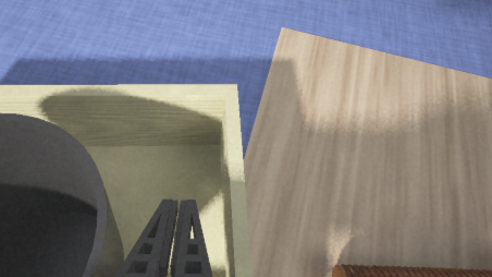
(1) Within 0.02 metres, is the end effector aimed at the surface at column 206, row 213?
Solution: nope
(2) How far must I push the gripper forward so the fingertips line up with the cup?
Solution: 0.032 metres
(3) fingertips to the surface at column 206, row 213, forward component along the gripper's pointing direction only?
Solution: 0.051 metres
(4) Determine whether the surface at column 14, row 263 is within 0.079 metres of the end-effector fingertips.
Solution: nope
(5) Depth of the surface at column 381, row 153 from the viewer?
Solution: 0.216 metres
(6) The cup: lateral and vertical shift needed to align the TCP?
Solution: 0.093 metres to the left, 0.046 metres down
